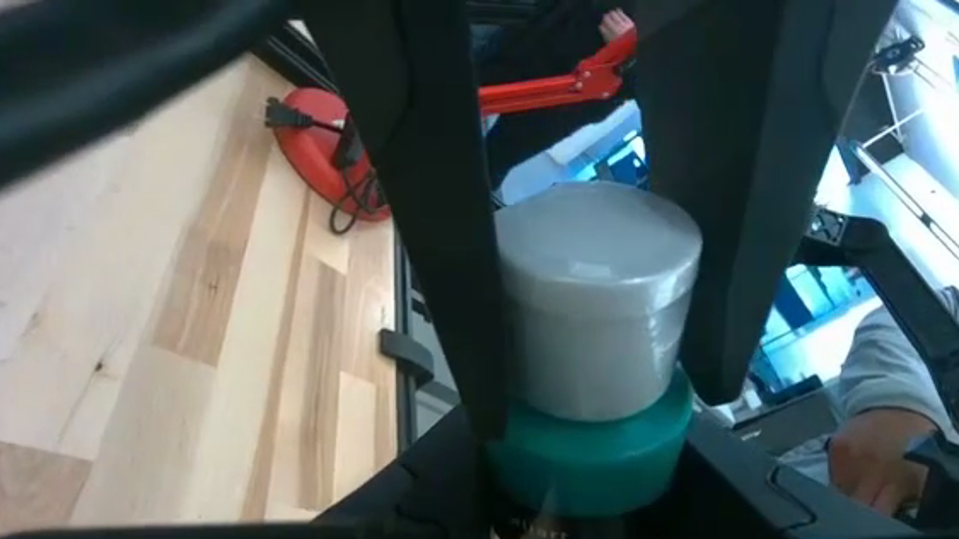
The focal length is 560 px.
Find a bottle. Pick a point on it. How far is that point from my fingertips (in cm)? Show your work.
Where the fingertips would meet: at (582, 409), depth ≈ 11.0 cm
Bottle: at (598, 241), depth ≈ 7.3 cm
Ahead = object depth - fingertip depth = 7.3 - 11.0 = -3.7 cm
Right of the fingertips ≈ -0.1 cm
Down from the fingertips ≈ -2.8 cm
Total distance = sqrt(ahead^2 + right^2 + down^2) = sqrt((-3.7)^2 + (-0.1)^2 + (-2.8)^2) = 4.6 cm
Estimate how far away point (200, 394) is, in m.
0.317
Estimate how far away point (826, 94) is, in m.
0.067
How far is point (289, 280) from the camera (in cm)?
42.2
